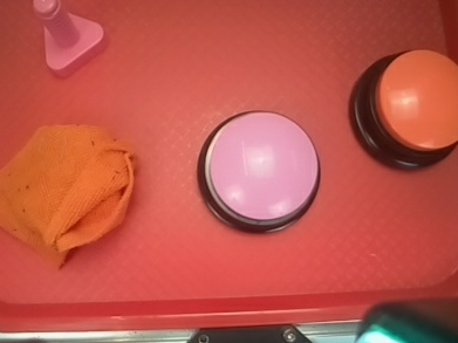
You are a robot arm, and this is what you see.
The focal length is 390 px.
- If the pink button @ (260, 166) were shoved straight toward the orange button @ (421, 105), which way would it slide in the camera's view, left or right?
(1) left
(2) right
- (2)
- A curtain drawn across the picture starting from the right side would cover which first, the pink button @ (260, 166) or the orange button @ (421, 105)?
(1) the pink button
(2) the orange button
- (2)
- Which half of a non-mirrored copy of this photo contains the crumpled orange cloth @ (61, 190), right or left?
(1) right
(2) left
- (2)
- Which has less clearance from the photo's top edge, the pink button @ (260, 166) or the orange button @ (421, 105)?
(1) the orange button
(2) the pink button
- (1)
